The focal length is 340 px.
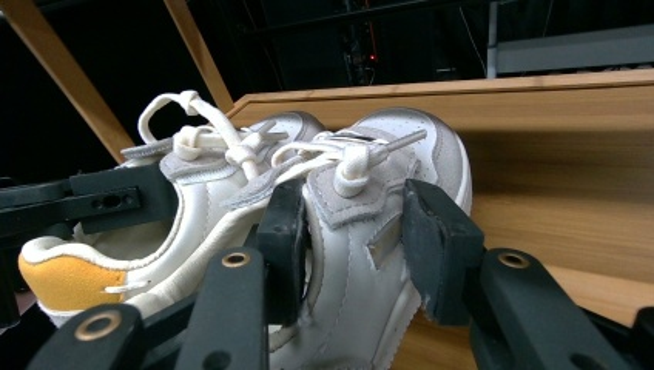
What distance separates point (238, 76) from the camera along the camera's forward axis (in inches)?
60.56

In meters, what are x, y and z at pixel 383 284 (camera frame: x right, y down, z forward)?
(0.016, 0.027, 0.092)

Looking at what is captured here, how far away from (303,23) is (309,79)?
0.551 meters

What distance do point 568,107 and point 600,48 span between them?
158.5 centimetres

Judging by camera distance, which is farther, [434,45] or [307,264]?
[434,45]

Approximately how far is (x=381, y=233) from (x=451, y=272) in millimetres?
25

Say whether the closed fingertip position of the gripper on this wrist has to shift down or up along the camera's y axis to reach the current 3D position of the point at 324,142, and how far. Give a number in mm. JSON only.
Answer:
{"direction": "up", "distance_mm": 22}

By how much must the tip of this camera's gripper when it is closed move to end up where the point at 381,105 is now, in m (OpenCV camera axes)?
(0.045, -0.083, 0.213)

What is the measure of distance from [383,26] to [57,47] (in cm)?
195.5

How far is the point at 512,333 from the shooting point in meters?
0.054

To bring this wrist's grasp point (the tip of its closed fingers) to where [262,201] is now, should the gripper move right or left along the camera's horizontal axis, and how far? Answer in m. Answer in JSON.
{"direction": "left", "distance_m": 0.028}

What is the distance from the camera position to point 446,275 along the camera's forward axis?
0.237 ft

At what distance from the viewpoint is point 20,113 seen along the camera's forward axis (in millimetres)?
900

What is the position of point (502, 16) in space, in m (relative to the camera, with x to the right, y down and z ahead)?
(0.882, -0.848, 1.673)

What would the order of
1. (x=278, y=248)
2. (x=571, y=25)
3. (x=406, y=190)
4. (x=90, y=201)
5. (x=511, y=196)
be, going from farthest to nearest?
1. (x=571, y=25)
2. (x=511, y=196)
3. (x=90, y=201)
4. (x=406, y=190)
5. (x=278, y=248)

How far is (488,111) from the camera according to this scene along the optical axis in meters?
0.268

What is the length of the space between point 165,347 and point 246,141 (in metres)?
0.095

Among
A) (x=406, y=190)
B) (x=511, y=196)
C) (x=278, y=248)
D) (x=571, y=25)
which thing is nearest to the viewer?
(x=278, y=248)

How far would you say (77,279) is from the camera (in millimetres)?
115

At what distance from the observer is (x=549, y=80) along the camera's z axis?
0.274m

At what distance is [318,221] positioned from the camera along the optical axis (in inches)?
3.41

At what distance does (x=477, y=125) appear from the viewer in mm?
257

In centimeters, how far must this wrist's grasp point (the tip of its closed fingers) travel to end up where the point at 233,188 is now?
4.4

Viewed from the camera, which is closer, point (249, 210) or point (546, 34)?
point (249, 210)

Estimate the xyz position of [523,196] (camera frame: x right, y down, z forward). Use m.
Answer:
(0.111, 0.007, 0.188)

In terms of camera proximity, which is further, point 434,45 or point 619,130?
point 434,45

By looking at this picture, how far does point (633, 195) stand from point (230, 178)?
19.8cm
